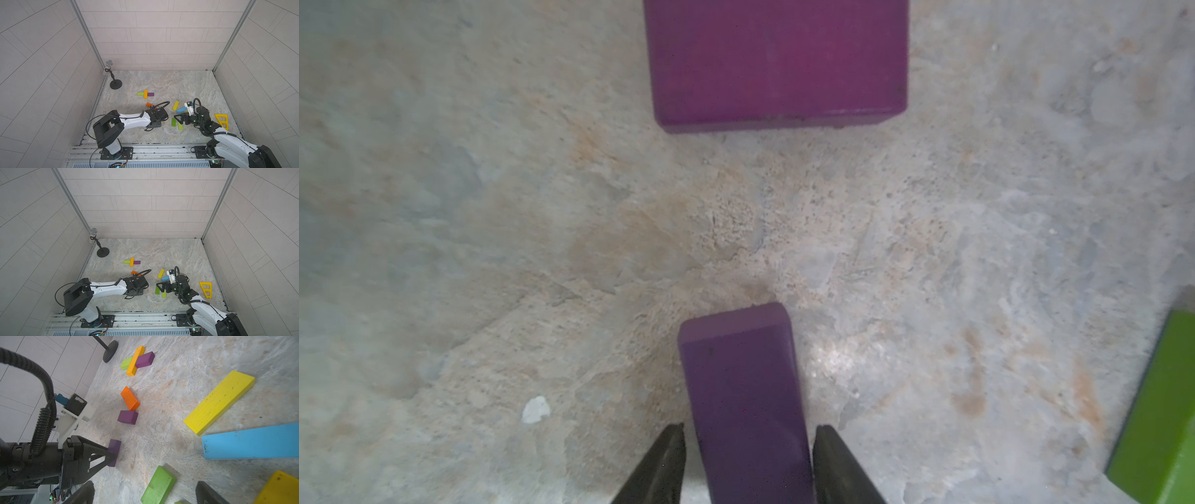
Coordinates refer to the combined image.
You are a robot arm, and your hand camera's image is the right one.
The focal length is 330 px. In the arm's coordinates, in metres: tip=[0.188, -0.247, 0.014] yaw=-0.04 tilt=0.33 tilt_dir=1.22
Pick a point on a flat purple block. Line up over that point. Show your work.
Flat purple block: pixel (777, 47)
Where the gripper would land: (750, 436)
Error right in the image ≈ 0.006 m
Error up in the image ≈ 0.095 m
Image right, in the arm's axes = (cos(yaw), sin(yaw)) = (cos(-0.04), sin(-0.04)) = (0.999, -0.040)
Image up, in the arm's axes = (-sin(yaw), cos(yaw)) = (0.040, 0.999)
Move = error right × image right + error up × image up = 0.006 × (0.999, -0.040) + 0.095 × (0.040, 0.999) = (0.010, 0.095) m
Goal = tip + move = (0.188, -0.247) + (0.010, 0.095) = (0.198, -0.152) m
Distance to move = √(0.010² + 0.095²) = 0.096 m
Lined up to begin with (within 0.02 m)? 0.096 ≥ 0.02, so no
